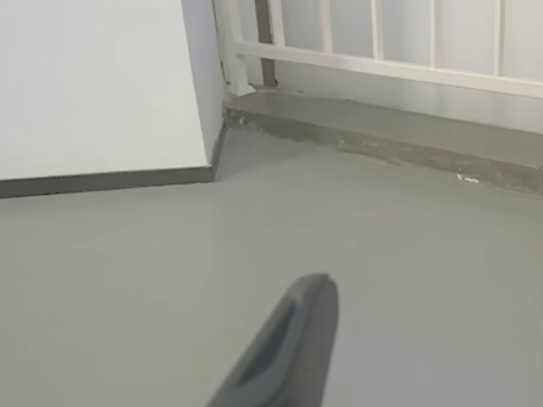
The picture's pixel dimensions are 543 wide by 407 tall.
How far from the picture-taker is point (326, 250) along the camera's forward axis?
3.969 ft

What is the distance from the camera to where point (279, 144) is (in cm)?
176.7

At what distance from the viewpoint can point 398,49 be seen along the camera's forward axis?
4.882ft

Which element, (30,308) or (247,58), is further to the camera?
(247,58)

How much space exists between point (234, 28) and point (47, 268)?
810 millimetres

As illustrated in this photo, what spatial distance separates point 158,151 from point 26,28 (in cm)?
35.3

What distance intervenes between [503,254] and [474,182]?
1.117 feet

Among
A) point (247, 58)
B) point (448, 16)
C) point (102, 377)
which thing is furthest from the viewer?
point (247, 58)

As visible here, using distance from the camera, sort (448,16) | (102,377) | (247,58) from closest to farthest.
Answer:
(102,377), (448,16), (247,58)

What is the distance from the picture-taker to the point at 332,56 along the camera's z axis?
5.246ft

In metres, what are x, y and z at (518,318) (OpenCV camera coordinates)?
(0.360, 0.178, 0.924)

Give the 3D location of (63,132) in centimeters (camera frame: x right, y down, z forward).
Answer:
(-43.4, -15.7, 158.0)

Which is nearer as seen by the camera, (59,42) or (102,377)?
(102,377)

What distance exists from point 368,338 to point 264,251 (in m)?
0.340

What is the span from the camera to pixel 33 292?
47.34 inches

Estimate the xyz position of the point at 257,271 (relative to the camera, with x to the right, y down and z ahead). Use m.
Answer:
(-0.022, 0.116, 1.170)

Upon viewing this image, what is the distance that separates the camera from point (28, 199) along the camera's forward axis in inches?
62.06

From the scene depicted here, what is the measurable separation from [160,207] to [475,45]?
74.6cm

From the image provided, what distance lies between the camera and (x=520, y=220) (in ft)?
4.002

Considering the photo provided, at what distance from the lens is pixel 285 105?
1.774 meters

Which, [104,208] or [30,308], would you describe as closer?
[30,308]

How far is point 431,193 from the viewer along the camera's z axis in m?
1.391

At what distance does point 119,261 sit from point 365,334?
51.0 cm
